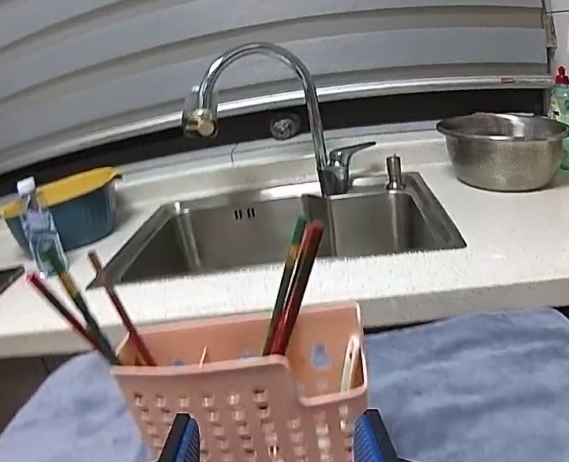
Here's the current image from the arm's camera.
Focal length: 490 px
Query: Along the viewing direction, how far away is the point at column 499, row 214?
Result: 0.747m
Query: How far off is the point at column 333, row 1 from whoever took this picture?
Result: 1.017m
Query: please estimate depth for the point at column 404, row 297
Result: 0.557m
Query: Which is nearer to the camera, would you say: the point at column 222, row 165 or the point at column 532, row 401?
Result: The point at column 532, row 401
Query: Work out how far the point at column 333, row 1 is from the point at column 404, row 297.
Result: 0.755m
